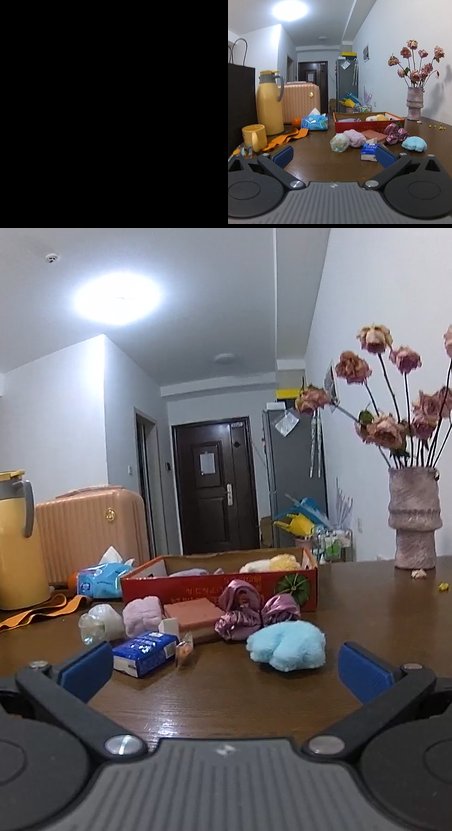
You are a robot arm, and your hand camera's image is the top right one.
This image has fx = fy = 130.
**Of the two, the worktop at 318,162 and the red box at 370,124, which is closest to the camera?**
The worktop.

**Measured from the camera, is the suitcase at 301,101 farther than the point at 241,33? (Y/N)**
N.

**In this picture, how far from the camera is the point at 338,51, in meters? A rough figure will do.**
4.72 meters.

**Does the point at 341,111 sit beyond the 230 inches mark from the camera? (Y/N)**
N.

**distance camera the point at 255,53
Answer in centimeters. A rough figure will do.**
241 centimeters.

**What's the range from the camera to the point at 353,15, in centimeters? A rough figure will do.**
213 centimeters.

